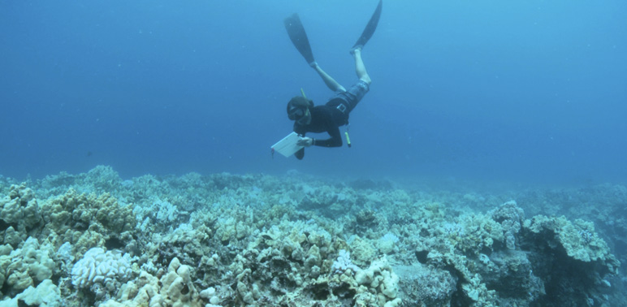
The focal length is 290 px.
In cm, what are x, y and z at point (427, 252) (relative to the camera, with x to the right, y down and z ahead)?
(195, 169, 488)

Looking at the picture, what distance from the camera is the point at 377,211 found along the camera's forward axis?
995 centimetres

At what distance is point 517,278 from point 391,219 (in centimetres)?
316

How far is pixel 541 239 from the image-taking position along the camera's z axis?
5.94m

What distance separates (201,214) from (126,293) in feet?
10.5

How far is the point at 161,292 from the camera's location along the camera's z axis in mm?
2240

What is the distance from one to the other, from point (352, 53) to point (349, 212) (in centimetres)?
719

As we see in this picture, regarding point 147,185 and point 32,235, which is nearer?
point 32,235

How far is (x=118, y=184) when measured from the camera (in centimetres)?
1138

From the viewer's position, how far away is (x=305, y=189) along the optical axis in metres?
14.5

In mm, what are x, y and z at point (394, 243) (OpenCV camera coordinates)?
(1455, 1616, 5145)

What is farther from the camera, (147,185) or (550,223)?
(147,185)

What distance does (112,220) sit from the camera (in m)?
4.04

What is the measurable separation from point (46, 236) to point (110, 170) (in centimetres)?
1099

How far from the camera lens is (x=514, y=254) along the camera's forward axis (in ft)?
18.3

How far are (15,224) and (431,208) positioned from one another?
27.2 feet

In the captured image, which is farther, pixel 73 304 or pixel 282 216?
pixel 282 216

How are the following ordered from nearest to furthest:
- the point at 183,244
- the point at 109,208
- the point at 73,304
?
the point at 73,304, the point at 183,244, the point at 109,208

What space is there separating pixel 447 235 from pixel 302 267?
3780 mm

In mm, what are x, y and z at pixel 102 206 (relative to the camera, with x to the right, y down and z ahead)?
(-2994, 756, 4059)

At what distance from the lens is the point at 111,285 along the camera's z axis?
8.69 feet

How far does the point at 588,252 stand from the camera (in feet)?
19.5

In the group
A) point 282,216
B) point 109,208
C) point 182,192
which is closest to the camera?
point 109,208
